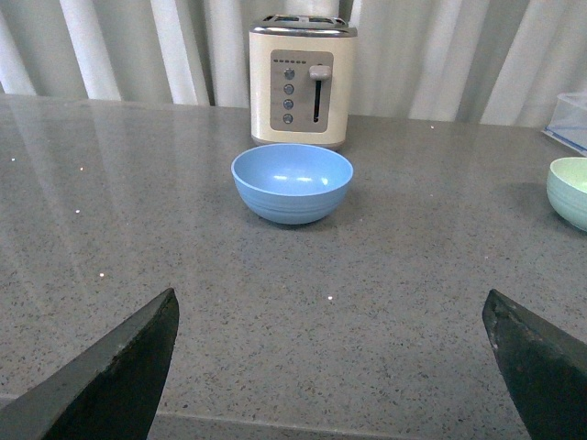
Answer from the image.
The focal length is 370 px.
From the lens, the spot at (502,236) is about 40.8 centimetres away.
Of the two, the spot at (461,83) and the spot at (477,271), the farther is the spot at (461,83).
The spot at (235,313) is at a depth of 29.0 centimetres.
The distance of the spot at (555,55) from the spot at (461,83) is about 18.6 centimetres.
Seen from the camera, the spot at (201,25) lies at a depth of 73.1 centimetres.
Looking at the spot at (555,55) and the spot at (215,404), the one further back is the spot at (555,55).
